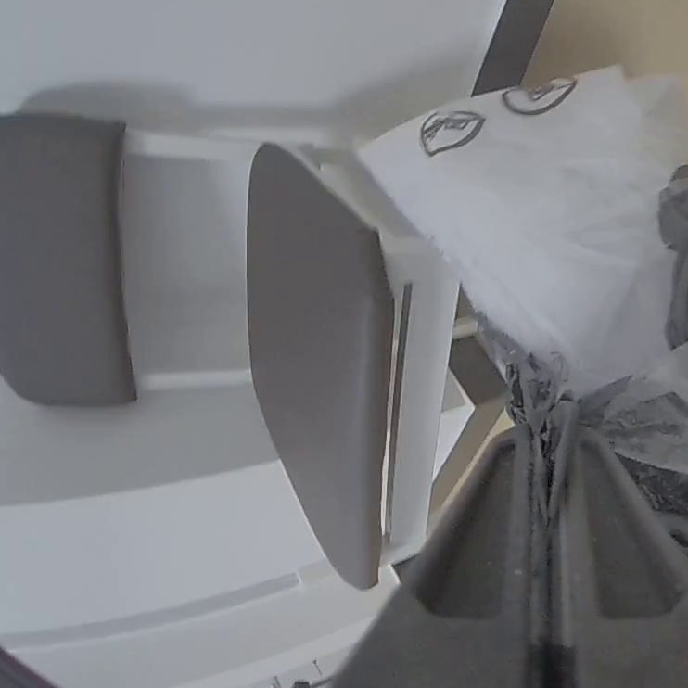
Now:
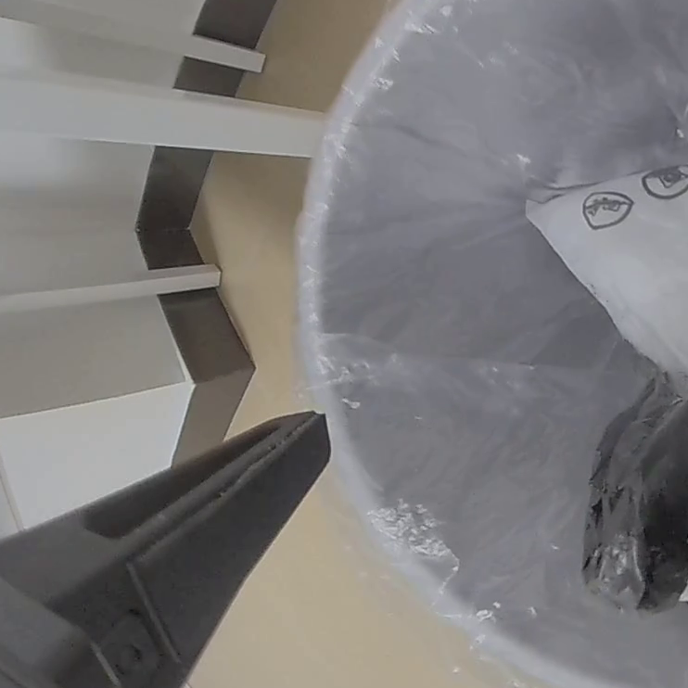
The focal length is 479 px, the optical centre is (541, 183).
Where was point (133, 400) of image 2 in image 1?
[430, 425]
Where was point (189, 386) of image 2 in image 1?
[469, 408]
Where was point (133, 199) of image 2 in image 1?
hidden
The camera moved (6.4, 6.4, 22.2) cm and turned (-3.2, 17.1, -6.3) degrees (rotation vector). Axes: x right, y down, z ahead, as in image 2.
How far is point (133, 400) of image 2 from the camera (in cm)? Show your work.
Same point in image 1: (430, 425)
Lens distortion: too large to triangulate
Depth ≈ 44.8 cm
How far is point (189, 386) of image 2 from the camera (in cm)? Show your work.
Same point in image 1: (469, 408)
Lens distortion: too large to triangulate
Depth ≈ 51.2 cm
